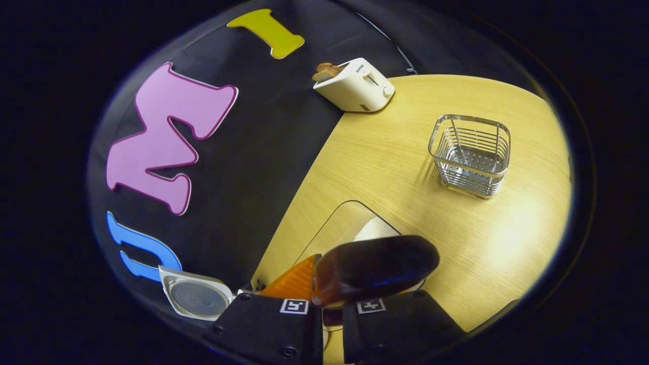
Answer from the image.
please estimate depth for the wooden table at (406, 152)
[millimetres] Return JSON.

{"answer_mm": 315}

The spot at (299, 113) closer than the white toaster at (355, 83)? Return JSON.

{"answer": false}

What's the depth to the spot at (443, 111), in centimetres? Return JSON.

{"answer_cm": 25.7}

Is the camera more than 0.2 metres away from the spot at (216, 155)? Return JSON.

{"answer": true}

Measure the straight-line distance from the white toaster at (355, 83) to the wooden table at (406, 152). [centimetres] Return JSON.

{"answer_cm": 22.4}

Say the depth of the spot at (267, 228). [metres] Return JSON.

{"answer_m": 0.540}

